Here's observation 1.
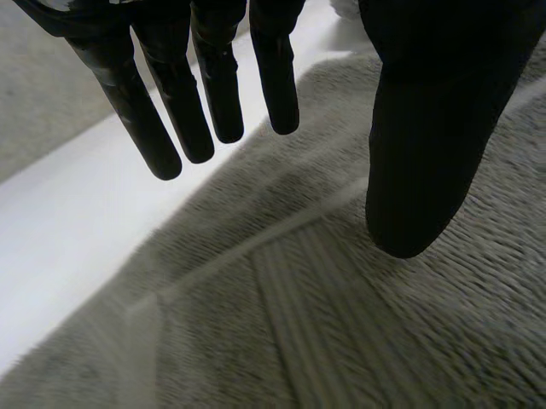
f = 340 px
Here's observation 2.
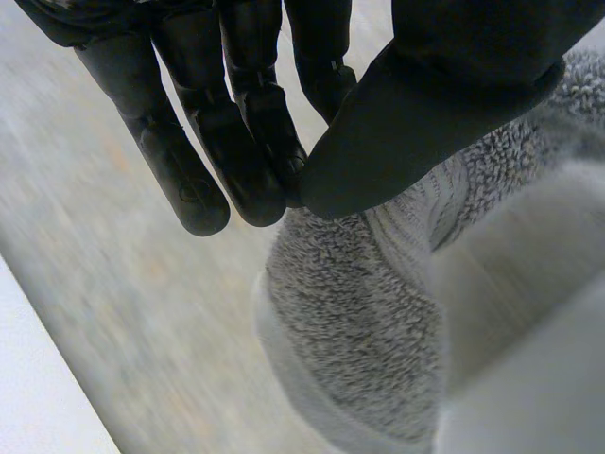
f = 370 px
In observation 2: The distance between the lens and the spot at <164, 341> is 21.2 inches.
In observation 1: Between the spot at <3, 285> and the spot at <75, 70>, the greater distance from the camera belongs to the spot at <75, 70>.
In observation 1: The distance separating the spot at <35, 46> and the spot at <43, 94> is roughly 2.7 inches.
